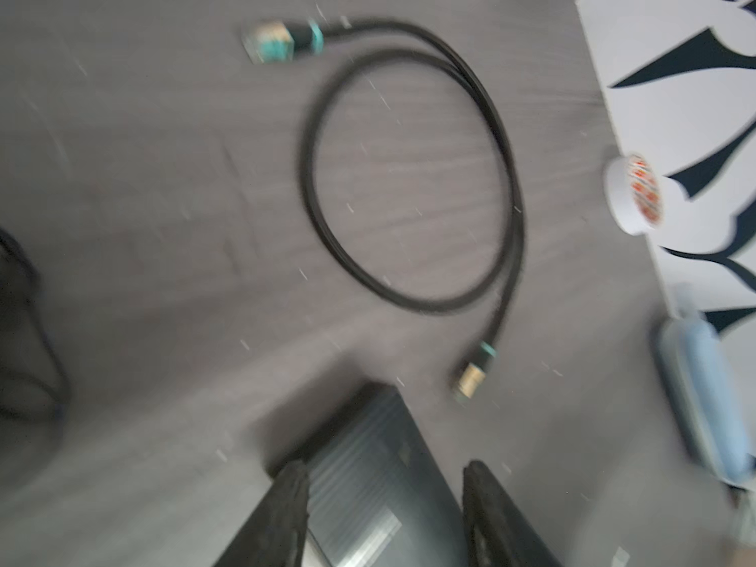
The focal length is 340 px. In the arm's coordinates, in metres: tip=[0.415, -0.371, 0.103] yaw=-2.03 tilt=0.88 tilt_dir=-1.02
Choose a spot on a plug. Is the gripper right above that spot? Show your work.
Plug: at (274, 41)
Spot straight below the gripper: (282, 443)
Gap right in the image ≈ -0.023 m
Gap up in the image ≈ 0.195 m
Image right, in the arm's axes = (cos(yaw), sin(yaw)) = (cos(-2.03), sin(-2.03)) = (-0.443, -0.896)
Image up, in the arm's axes = (-sin(yaw), cos(yaw)) = (0.896, -0.443)
Move = gap right × image right + gap up × image up = -0.023 × (-0.443, -0.896) + 0.195 × (0.896, -0.443) = (0.185, -0.066) m
Target = tip + move = (0.415, -0.371) + (0.185, -0.066) = (0.600, -0.437) m
Length of the move = √(0.185² + (-0.066)²) = 0.196 m
Lined up (within 0.02 m)? 0.196 ≥ 0.02, so no
